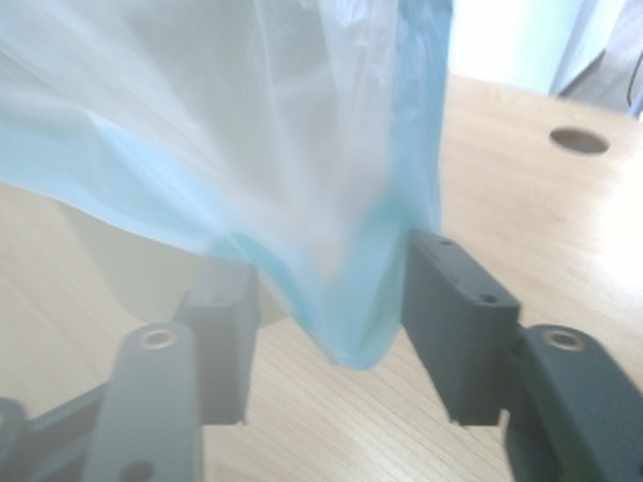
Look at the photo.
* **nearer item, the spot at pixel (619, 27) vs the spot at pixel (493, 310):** the spot at pixel (493, 310)
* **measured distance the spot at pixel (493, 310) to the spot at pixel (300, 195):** 6.3 centimeters
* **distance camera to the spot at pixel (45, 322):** 24.9 centimeters
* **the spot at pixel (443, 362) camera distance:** 8.4 centimeters
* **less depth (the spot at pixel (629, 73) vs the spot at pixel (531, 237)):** the spot at pixel (531, 237)
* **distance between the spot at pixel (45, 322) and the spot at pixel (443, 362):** 25.1 centimeters
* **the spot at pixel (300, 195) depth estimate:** 12.0 centimeters
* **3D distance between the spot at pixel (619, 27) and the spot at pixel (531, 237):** 296.6 centimeters
